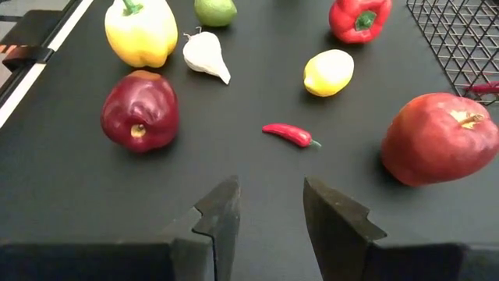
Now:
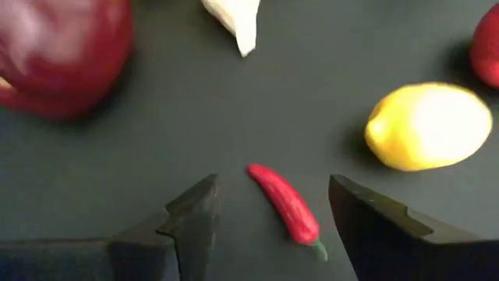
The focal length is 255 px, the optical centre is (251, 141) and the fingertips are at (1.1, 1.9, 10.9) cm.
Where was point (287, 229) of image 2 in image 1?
[295, 143]
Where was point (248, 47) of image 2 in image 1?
[227, 78]
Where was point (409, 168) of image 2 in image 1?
[331, 91]
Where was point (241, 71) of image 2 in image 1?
[230, 91]
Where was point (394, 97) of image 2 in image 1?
[308, 65]
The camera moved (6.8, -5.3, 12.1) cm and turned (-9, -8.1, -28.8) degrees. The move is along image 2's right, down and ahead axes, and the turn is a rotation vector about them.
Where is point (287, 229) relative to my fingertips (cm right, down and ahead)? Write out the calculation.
Same point in image 1: (295, 143)
Lens distortion: small
Corrected for the turn = (295, 143) rotated by (9, 8.1, 28.8) degrees = (335, 135)
Shift in y = 135 - 229 = -94 px
Pixels from centre = 135 - 141 = -6 px
Depth = (focal length · move down - pixels from centre · move ahead) / shift = (255 · (-5.3) - (-6) · 12.1) / (-94) = (-1351.5 - (-72.6)) / (-94) = -1278.9 / (-94) = 13.6 cm
Right of the camera = (x - centre x) · depth / focal length = (287 - 251) · 13.6 / 255 = 1.9 cm
Down from the camera = (y - centre y) · depth / focal length = (229 - 141) · 13.6 / 255 = 4.7 cm
From the fingertips = (right, down, depth) - fingertips = (1.9, 4.7, 13.6) - (1.1, 1.9, 10.9) = (0.8, 2.8, 2.7) cm
Would closing now pinch that exact spot? no
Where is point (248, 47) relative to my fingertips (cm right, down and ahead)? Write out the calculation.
Same point in image 1: (227, 78)
Lens distortion: small
Corrected for the turn = (227, 78) rotated by (9, 8.1, 28.8) degrees = (307, 40)
Shift in x = 307 - 248 = 59 px
Pixels from centre = 307 - 251 = 56 px
Depth = (focal length · move right - pixels from centre · move ahead) / shift = (255 · 6.8 - 56 · 12.1) / 59 = (1734 - 677.6) / 59 = 1056.4 / 59 = 17.9 cm
Right of the camera = (x - centre x) · depth / focal length = (248 - 251) · 17.9 / 255 = -0.2 cm
Down from the camera = (y - centre y) · depth / focal length = (47 - 141) · 17.9 / 255 = -6.6 cm
From the fingertips = (right, down, depth) - fingertips = (-0.2, -6.6, 17.9) - (1.1, 1.9, 10.9) = (-1.3, -8.5, 7.0) cm
Would closing now pinch that exact spot? no
